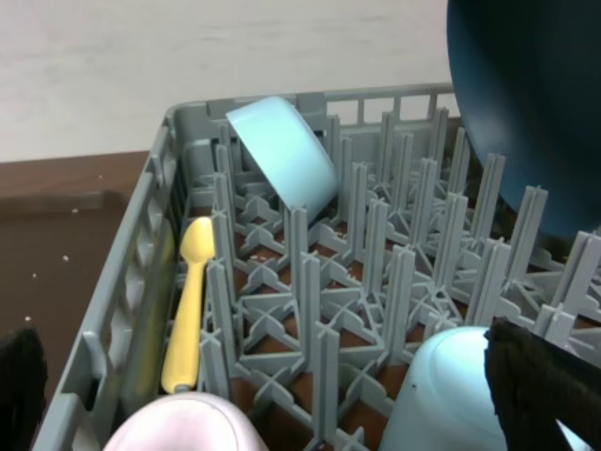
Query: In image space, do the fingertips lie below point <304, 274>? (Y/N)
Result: Y.
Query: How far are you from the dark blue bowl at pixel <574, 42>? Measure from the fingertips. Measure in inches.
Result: Close to 13.0 inches.
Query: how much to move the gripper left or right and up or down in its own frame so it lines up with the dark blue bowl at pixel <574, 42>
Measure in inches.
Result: The in-plane displacement from the gripper axis to the dark blue bowl at pixel <574, 42> amounts to 8.4 inches right and 1.7 inches up.
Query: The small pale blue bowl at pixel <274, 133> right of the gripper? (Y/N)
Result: Y
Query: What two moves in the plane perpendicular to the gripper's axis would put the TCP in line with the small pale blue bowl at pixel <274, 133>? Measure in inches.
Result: Move the gripper 0.5 inches right and 1.0 inches down.
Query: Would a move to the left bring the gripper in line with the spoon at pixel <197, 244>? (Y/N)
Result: Y
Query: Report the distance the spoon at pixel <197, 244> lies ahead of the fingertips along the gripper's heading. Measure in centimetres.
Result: Estimated 24.7 centimetres.
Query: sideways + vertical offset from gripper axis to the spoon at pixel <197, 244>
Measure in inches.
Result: Aligning the claw with the spoon at pixel <197, 244> in the tool frame takes 1.9 inches left and 4.5 inches down.
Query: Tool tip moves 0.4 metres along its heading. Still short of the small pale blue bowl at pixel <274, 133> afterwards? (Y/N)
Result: N
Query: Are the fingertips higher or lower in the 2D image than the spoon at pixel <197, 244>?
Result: In the 2D image, the fingertips appear lower than the spoon at pixel <197, 244>.
